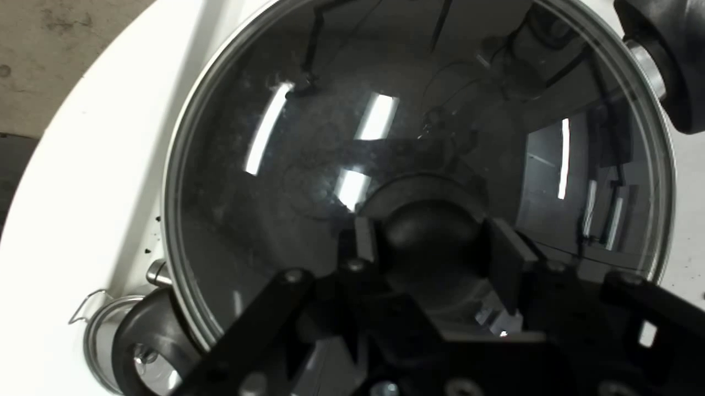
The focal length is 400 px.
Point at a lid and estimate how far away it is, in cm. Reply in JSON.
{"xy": [375, 105], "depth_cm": 20.7}
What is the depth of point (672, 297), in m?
0.112
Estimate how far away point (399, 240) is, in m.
0.160
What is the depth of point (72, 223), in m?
0.333
